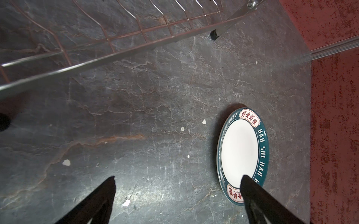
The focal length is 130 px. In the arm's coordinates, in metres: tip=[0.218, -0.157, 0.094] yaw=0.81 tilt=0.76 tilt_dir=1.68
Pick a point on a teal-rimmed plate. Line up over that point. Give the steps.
Teal-rimmed plate: pixel (241, 152)
Spot straight below the gripper: (142, 157)
Gap right in the picture ≈ 0.212 m
Gap up in the picture ≈ -0.017 m, ignoring height (the point only appears above the landing spot because of the viewpoint)
Picture right, in the arm's axes = (cos(yaw), sin(yaw)) = (cos(0.81), sin(0.81)) = (0.689, 0.724)
Picture up, in the arm's axes = (-sin(yaw), cos(yaw)) = (-0.724, 0.689)
Move = gap right * picture right + gap up * picture up = 0.212 * (0.689, 0.724) + (-0.017) * (-0.724, 0.689) = (0.158, 0.142) m
Goal = tip + move = (0.218, -0.157) + (0.158, 0.142) = (0.376, -0.015) m
Distance to move = sqrt(0.158^2 + 0.142^2) = 0.212 m
Lined up already (within 0.02 m)? 0.212 >= 0.02, so no
